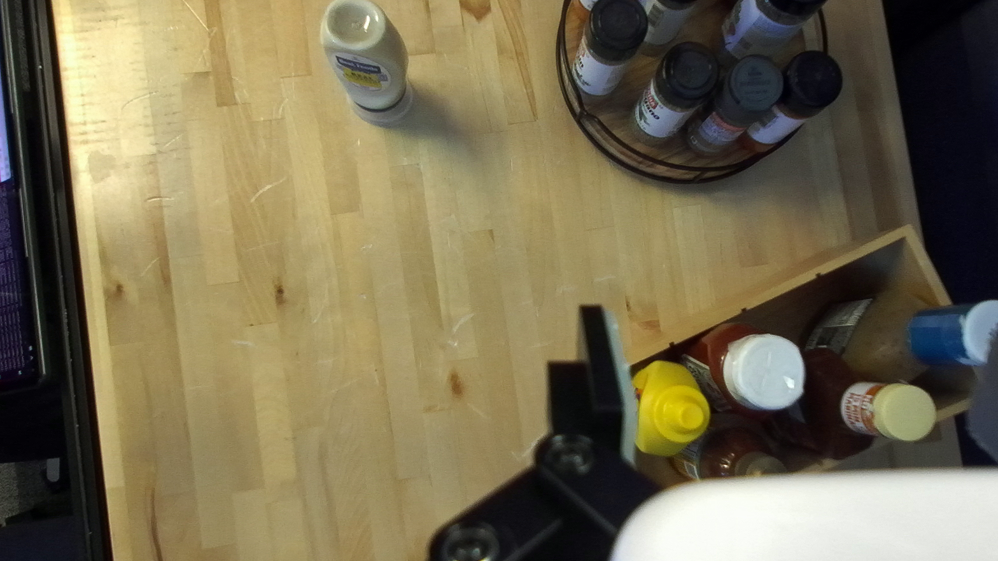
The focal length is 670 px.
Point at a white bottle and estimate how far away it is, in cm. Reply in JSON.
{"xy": [362, 41], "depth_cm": 47.3}
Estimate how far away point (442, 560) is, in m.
0.103
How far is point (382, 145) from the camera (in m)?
0.602
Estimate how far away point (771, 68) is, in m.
0.494
